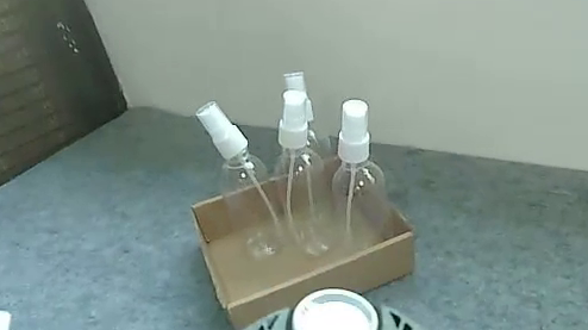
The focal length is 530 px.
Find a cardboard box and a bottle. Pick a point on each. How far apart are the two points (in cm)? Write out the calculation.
Cardboard box: at (370, 262), depth ≈ 41.1 cm
Bottle: at (243, 173), depth ≈ 43.3 cm
Difference in the image plane ≈ 12.4 cm
Depth difference = 43.3 - 41.1 = 2.2 cm
Distance = sqrt(difference in the image plane^2 + depth difference^2) = sqrt(12.4^2 + 2.2^2) = 12.6 cm
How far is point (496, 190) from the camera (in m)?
0.50
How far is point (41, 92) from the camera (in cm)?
70.4
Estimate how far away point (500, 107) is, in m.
0.53
